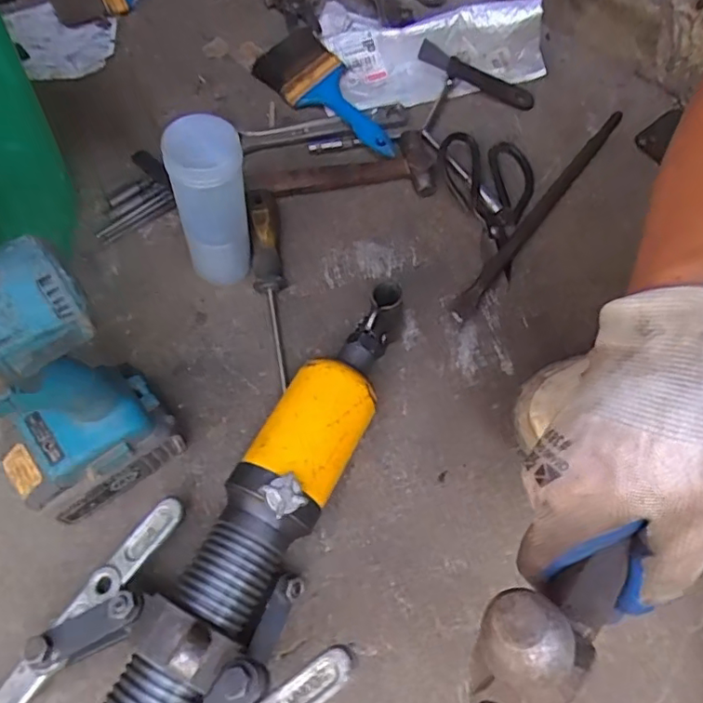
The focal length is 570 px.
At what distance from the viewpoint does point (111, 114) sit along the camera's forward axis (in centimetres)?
61.1

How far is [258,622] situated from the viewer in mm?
394

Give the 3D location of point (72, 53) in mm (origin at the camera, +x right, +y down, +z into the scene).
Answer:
(-331, -353, 673)

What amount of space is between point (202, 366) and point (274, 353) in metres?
0.07

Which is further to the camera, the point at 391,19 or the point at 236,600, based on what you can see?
the point at 391,19

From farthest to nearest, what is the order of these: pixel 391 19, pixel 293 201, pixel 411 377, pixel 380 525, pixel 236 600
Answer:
pixel 391 19
pixel 293 201
pixel 411 377
pixel 380 525
pixel 236 600

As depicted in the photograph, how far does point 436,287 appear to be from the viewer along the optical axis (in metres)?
0.56

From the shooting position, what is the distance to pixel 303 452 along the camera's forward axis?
1.315ft

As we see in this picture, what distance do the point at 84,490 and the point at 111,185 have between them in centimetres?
31.2

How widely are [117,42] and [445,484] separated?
642mm

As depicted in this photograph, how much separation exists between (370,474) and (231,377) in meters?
0.15

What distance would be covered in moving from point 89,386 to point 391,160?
38.4 centimetres

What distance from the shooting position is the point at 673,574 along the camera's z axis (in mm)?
239

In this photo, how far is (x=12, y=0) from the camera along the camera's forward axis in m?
0.72

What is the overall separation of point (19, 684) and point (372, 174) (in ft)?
1.72

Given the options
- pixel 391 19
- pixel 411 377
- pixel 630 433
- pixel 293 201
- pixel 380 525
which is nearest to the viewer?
pixel 630 433

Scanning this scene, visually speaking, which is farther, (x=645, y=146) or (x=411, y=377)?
(x=645, y=146)

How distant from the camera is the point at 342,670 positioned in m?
0.33

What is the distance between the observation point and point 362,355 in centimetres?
46.6

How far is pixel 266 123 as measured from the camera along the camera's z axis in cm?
62.3

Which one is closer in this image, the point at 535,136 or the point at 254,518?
the point at 254,518

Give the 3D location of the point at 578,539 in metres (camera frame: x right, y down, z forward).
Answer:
(0.097, 0.080, 0.243)

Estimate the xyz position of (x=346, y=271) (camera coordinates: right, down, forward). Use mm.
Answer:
(-5, -79, 559)
